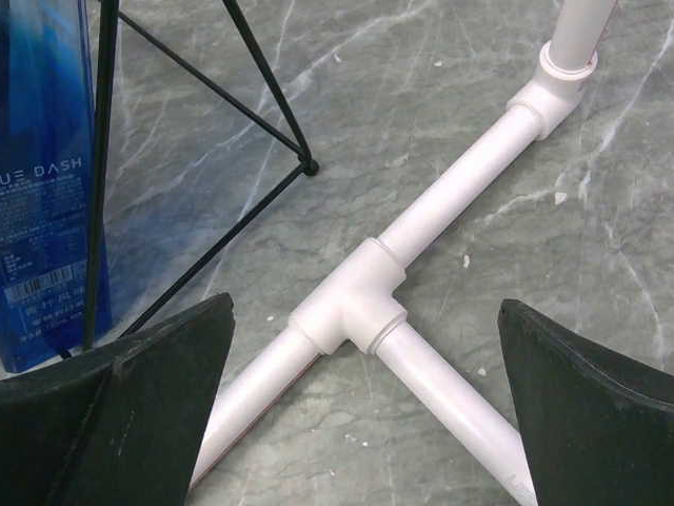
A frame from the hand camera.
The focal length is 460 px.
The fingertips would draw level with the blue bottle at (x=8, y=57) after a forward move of 0.08 m.
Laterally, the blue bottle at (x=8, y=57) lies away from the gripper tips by 0.13 m left.
